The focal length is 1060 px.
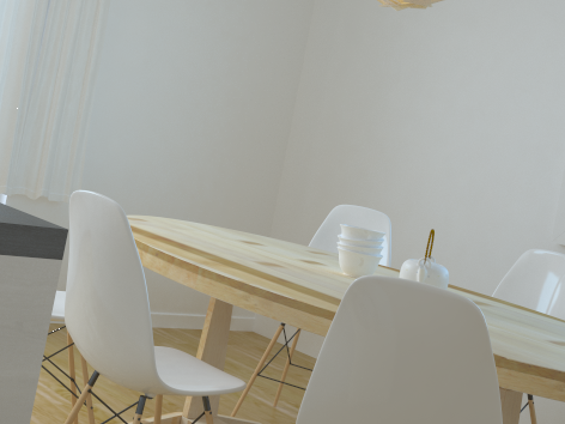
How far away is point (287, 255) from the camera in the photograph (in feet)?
12.2

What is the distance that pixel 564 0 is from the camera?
4850 millimetres

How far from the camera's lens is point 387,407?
212 centimetres

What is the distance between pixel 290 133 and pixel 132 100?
3.64 ft

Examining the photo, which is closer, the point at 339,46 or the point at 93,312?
the point at 93,312

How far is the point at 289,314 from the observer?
8.99 feet

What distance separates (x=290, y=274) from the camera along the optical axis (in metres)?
3.20

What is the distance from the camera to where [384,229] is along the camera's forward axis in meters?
4.50

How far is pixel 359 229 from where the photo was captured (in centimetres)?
341

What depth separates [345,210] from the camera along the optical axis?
458cm

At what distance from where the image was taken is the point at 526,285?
4.06 meters

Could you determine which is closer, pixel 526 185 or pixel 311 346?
pixel 526 185

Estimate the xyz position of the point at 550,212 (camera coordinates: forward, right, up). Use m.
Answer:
(4.82, 1.19, 0.00)

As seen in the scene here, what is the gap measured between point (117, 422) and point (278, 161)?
2510 mm

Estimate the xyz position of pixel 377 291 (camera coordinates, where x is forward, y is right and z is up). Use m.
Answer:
(2.07, 0.18, -0.15)

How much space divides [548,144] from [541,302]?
1094 millimetres

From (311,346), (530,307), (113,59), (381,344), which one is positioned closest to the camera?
(381,344)

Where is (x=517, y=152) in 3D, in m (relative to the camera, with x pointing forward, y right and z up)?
(4.97, 1.09, 0.28)

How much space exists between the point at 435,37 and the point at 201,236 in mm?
2184

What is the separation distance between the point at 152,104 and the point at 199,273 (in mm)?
2657

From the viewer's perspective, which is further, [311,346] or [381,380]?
[311,346]

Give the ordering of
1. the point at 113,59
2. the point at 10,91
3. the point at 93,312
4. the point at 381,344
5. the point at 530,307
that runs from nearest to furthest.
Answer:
1. the point at 381,344
2. the point at 93,312
3. the point at 530,307
4. the point at 10,91
5. the point at 113,59

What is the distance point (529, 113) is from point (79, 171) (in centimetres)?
218
